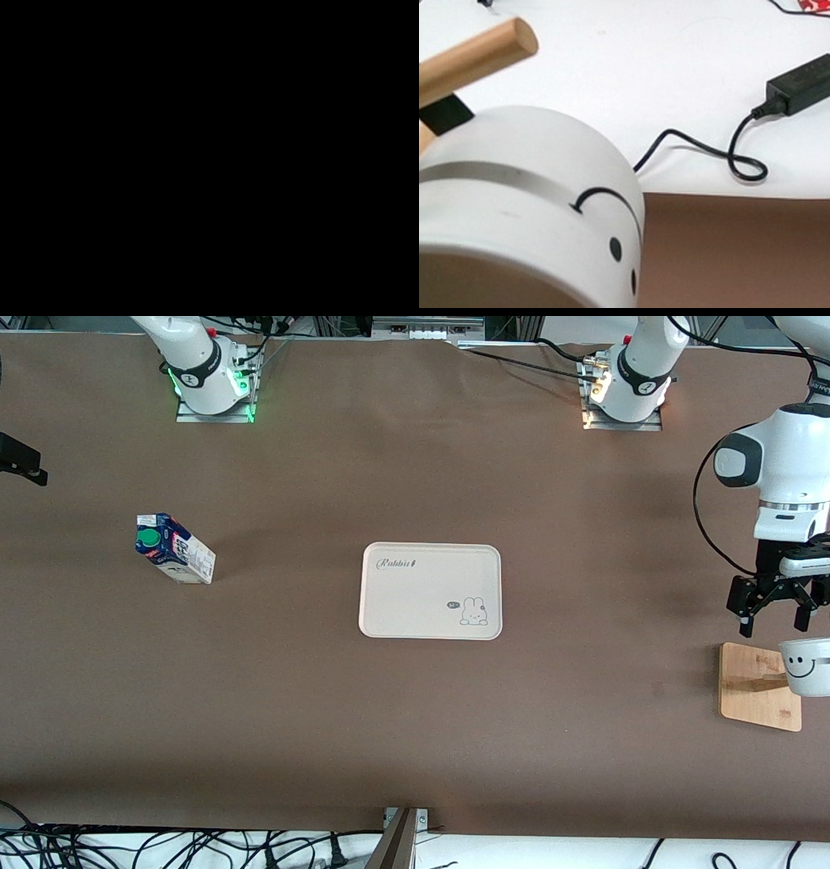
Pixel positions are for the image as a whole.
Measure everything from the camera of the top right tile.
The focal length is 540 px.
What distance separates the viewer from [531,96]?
743mm

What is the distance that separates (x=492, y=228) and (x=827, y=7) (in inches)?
32.26

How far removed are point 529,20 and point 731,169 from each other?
1.583 feet

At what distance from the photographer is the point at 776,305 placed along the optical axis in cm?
43.6

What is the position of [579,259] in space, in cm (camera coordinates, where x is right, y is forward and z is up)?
(-1.2, 14.5, -2.8)

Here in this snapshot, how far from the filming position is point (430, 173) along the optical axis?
167 millimetres

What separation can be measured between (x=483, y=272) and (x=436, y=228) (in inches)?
2.57

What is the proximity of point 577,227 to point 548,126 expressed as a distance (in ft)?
0.159

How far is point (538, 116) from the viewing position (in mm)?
194

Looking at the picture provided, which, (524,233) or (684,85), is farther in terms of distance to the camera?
(684,85)

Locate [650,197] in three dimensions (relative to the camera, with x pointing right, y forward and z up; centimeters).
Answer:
(2.8, 55.7, -4.5)

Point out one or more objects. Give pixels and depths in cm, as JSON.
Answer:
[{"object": "cup", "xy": [478, 276], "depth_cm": 19.6}]

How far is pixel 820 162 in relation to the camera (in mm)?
577

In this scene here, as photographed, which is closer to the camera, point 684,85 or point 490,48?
point 490,48

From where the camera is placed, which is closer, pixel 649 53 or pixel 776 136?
pixel 776 136

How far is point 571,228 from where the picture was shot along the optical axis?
15.2 cm

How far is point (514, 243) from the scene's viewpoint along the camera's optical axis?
0.445 feet

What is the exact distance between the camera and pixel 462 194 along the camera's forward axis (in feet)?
0.497
